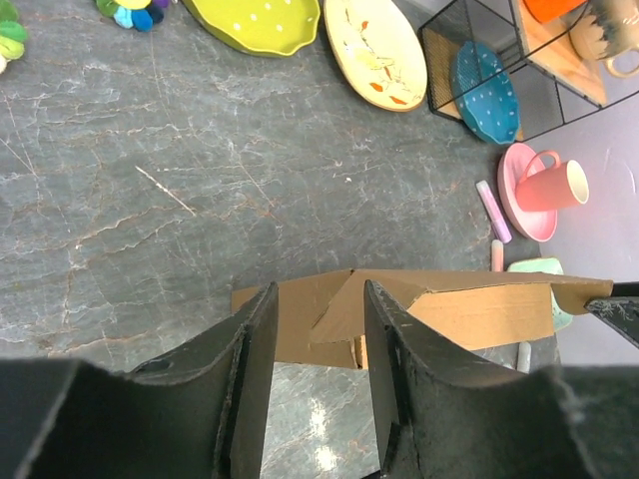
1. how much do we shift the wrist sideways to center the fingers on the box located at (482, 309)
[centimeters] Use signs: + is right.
+12.8
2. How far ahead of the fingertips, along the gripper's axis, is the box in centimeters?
7.6
